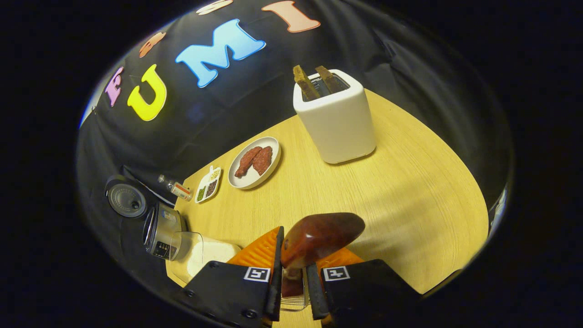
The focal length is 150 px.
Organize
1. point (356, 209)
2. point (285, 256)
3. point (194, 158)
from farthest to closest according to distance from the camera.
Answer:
point (194, 158) > point (356, 209) > point (285, 256)

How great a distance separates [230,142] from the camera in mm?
678

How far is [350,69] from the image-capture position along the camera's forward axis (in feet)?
1.542

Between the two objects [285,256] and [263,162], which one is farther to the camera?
[263,162]

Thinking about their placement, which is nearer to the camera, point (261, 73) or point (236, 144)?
point (261, 73)

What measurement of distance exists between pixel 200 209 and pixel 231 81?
60.0cm

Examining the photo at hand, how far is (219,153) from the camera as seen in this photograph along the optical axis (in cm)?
71.3

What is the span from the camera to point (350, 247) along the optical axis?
17.7cm

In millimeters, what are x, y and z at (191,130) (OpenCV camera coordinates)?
(-509, -207, 584)

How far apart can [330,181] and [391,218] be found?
14.0 cm

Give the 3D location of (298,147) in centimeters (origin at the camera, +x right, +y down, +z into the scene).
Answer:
(1.7, -6.0, 39.7)

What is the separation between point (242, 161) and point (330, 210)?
1.158 feet

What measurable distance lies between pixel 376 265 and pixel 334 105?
20.1 cm

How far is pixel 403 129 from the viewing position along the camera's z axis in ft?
0.828

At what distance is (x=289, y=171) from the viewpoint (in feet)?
1.171

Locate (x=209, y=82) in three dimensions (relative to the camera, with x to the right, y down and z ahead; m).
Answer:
(-0.348, -0.406, 0.439)

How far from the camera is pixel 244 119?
0.602 metres

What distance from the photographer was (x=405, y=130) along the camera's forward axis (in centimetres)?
24.8

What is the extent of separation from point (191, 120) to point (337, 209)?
729 millimetres

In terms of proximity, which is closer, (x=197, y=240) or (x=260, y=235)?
(x=260, y=235)

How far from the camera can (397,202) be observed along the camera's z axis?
183 mm

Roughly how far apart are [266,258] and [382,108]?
45.0 cm

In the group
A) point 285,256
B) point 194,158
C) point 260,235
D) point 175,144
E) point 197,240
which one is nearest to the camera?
point 285,256
